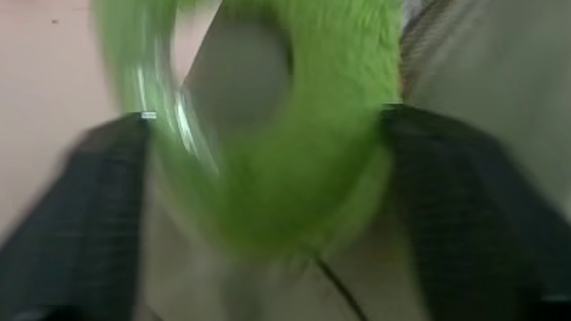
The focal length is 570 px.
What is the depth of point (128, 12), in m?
0.117
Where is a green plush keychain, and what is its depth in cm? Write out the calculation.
Pixel: (294, 187)
Edges: (107, 64), (397, 64)
Apparent span = 397 - 107 = 290 px
Physical span ~ 5.9 cm
Distance = focal length * physical span / apparent span = 570 * 5.9 / 290 = 11.6 cm
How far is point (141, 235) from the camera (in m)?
0.085
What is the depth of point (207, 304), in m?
0.153
